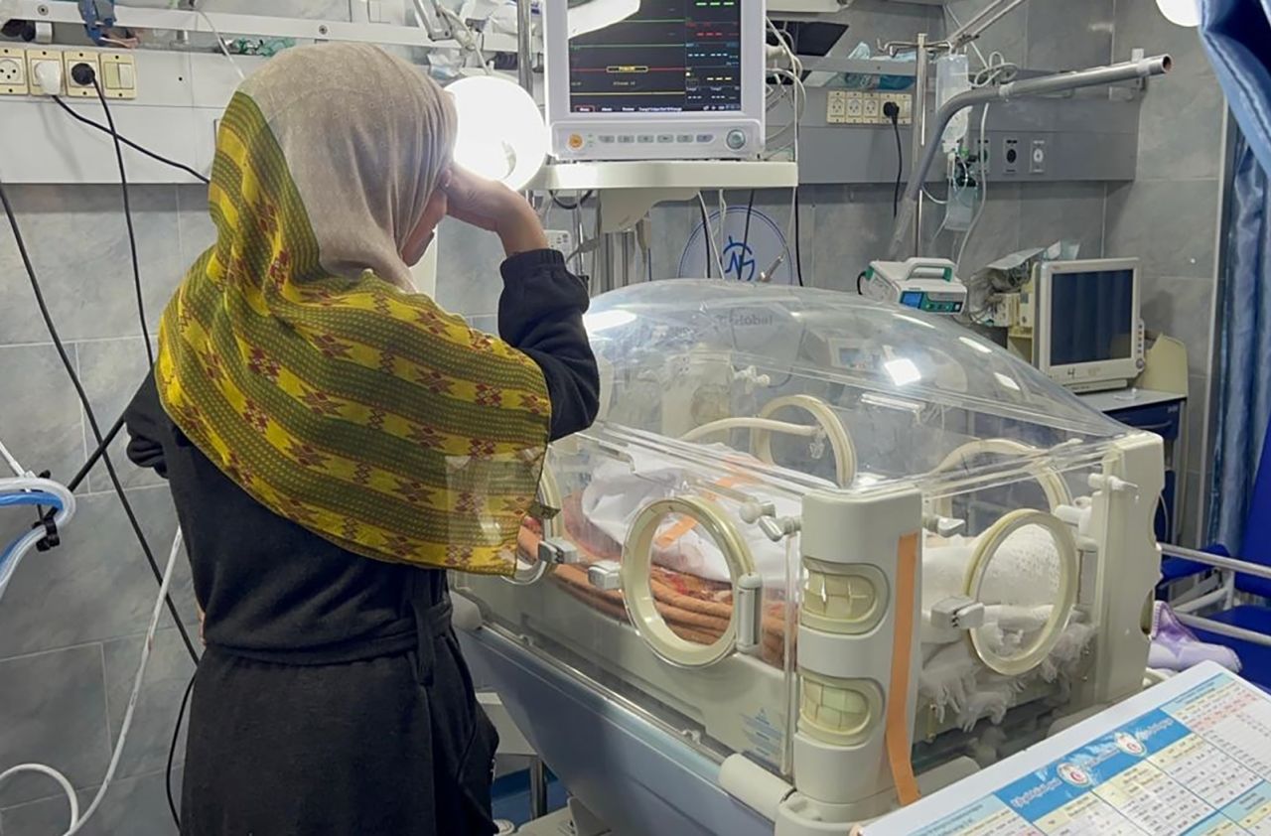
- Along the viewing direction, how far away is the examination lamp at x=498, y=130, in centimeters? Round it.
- 257 cm.
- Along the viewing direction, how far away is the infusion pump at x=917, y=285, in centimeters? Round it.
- 351 cm.
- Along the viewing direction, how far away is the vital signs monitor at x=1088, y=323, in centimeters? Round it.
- 402 cm.
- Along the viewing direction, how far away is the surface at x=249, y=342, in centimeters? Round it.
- 211 cm.
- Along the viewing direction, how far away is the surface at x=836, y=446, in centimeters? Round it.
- 259 cm.
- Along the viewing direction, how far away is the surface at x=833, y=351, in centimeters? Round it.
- 267 cm.
